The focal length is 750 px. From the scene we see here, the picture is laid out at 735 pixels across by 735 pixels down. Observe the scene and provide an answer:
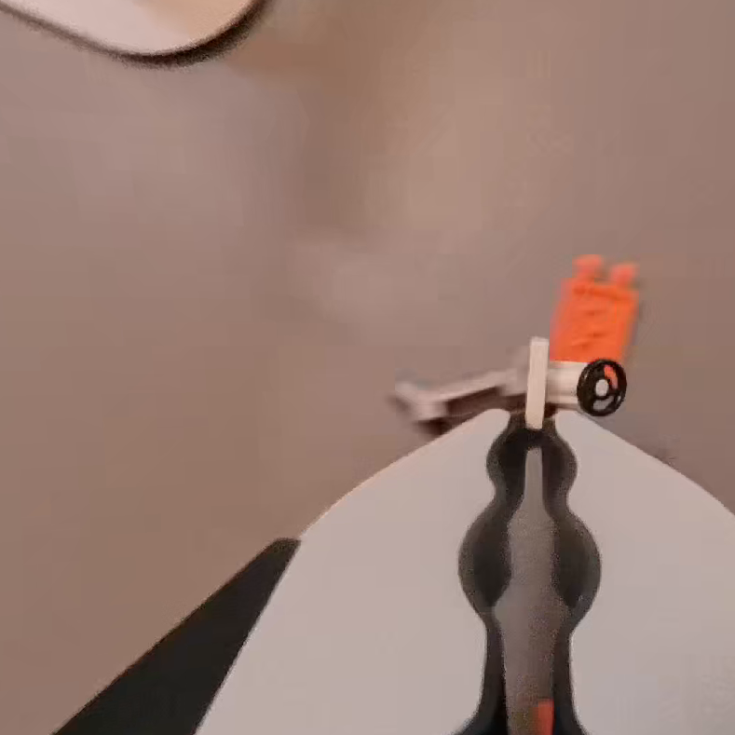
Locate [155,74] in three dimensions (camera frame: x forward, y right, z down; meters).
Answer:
(0.208, -0.046, -0.067)

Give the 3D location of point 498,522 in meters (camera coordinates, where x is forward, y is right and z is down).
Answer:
(0.097, 0.018, 0.021)

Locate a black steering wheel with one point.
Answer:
(604,385)

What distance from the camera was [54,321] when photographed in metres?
0.208

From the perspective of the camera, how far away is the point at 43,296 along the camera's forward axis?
0.209 metres

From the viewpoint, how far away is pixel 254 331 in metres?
0.195

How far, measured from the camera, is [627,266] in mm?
169

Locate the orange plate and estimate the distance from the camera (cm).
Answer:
[598, 320], 17.0 cm

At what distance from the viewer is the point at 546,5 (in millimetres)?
185

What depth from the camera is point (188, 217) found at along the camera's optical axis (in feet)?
0.664

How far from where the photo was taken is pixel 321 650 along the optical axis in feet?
0.256

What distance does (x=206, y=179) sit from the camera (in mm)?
202
